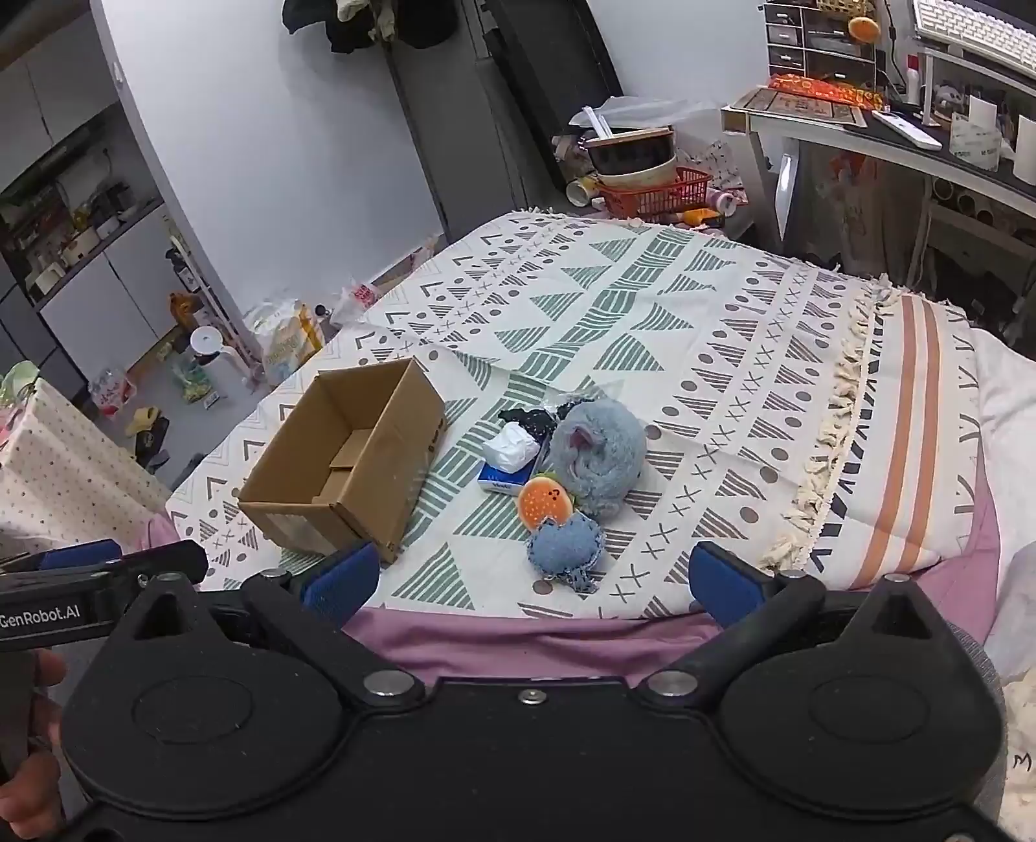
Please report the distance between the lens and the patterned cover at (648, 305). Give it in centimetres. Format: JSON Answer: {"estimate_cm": 60.9}
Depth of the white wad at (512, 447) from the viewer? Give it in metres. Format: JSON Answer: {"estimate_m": 0.434}
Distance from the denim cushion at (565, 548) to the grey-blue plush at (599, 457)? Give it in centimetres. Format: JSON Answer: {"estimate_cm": 8.0}
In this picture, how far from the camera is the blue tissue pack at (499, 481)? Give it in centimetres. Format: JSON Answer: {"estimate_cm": 44.9}
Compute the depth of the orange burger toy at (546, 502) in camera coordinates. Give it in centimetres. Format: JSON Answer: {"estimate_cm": 40.6}
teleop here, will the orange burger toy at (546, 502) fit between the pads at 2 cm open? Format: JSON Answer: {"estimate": false}
